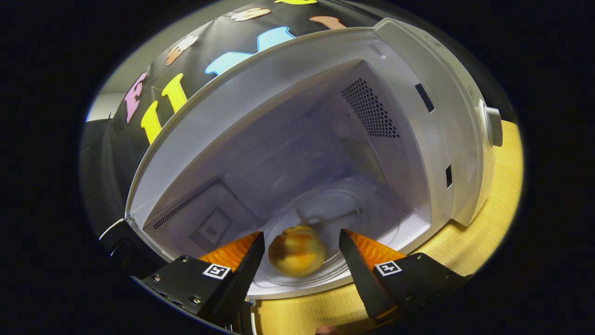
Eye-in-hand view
Q1. How far from the camera would you say the spot at <418, 139> is? Round it.
A1. Approximately 8 cm

Q2. depth of the spot at <417, 183>
Round it.
A2. Approximately 11 cm

Q3. Checking: how far is the spot at <205, 267> from my camera right now? Round it.
A3. Approximately 6 cm

Q4. Tell me the distance from the viewpoint to the spot at <279, 264>. Round it.
A4. Approximately 12 cm

